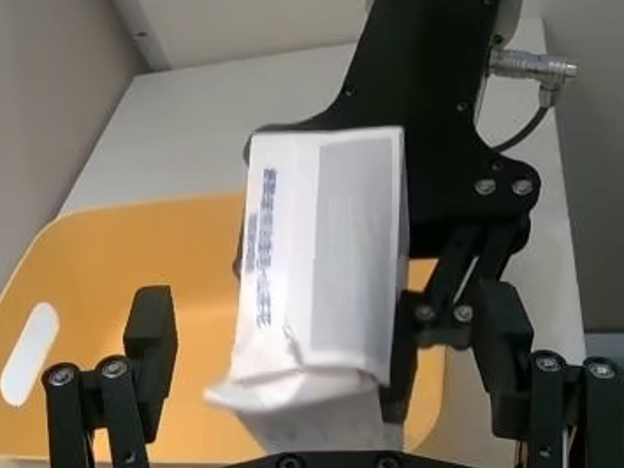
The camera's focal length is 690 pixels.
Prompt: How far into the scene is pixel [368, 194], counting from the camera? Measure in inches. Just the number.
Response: 6.1

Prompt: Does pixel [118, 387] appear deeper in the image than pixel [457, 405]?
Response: No.

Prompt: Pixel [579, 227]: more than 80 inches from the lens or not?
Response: No.

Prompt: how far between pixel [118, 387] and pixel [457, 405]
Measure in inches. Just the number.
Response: 15.5

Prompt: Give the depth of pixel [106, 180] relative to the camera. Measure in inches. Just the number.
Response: 31.3

